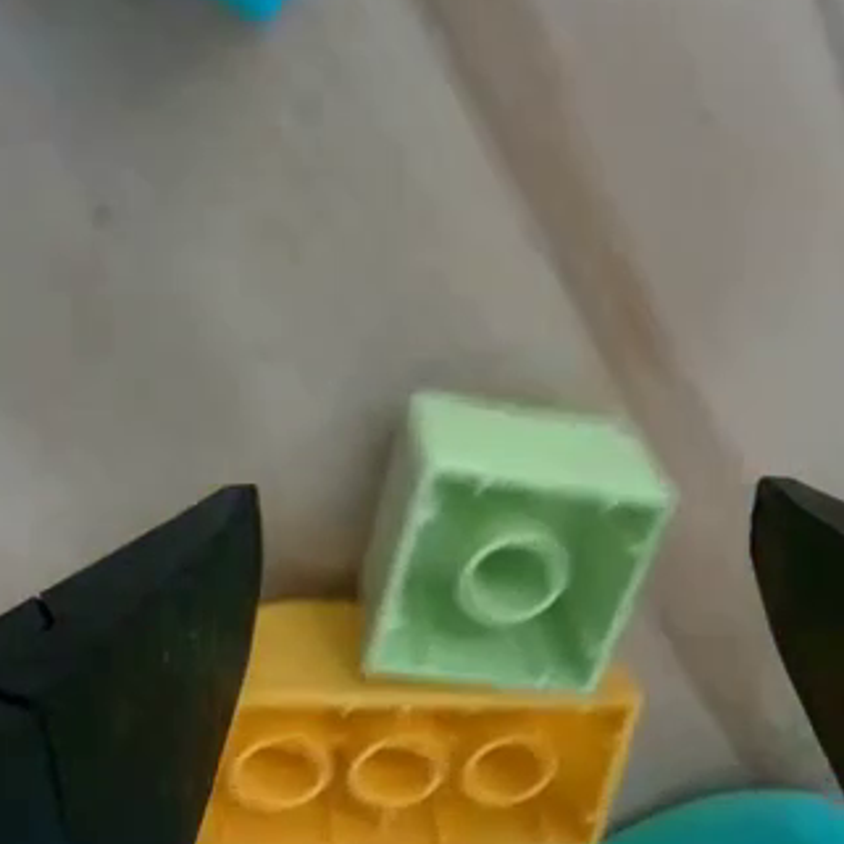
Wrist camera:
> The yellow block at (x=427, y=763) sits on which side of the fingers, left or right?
left
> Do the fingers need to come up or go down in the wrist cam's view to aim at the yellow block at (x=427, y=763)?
down
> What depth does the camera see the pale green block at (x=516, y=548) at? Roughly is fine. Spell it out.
eleven centimetres
